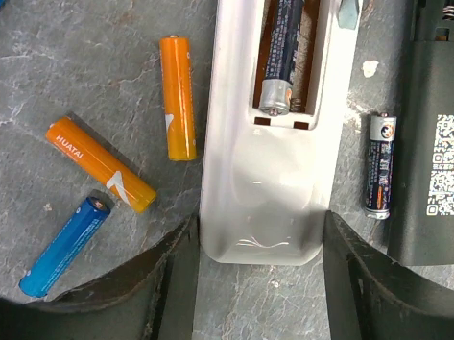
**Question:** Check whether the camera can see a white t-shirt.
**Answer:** No.

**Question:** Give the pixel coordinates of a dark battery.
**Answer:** (381,165)

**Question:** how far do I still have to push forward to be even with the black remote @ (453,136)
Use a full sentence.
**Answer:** Projected onto the approach axis, the distance from the fingertips to the black remote @ (453,136) comes to 0.9 in.

